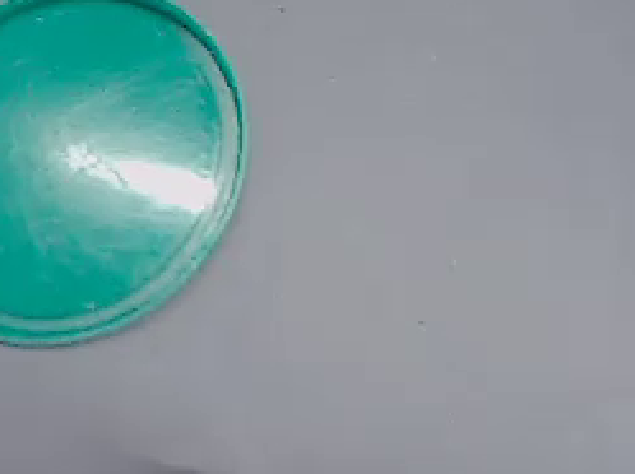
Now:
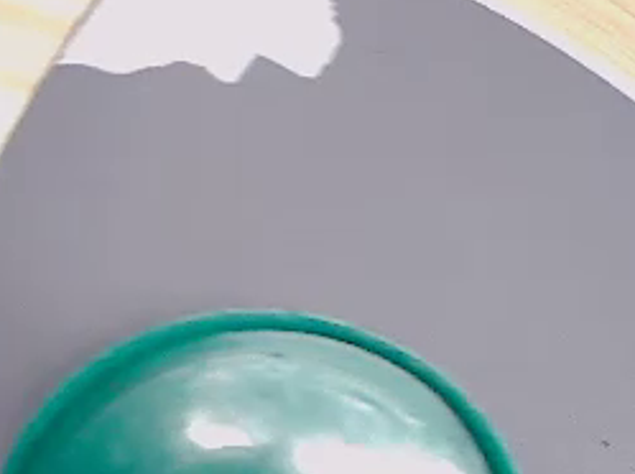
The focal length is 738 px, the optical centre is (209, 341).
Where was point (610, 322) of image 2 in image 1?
out of view
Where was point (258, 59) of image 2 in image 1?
out of view
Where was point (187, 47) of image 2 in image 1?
out of view
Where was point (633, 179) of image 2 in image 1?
out of view
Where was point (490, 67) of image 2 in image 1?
out of view
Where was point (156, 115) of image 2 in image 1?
out of view
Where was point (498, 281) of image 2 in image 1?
out of view
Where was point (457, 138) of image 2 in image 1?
out of view
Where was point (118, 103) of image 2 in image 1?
out of view
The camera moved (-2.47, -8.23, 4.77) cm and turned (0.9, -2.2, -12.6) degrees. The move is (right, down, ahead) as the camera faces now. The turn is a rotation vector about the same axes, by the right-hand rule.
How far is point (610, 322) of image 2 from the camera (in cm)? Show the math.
In image 1: out of view, so can't triangulate
Depth by eye: about 10.3 cm
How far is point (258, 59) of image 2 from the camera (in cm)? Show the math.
In image 1: out of view, so can't triangulate
Depth by eye: about 11.3 cm
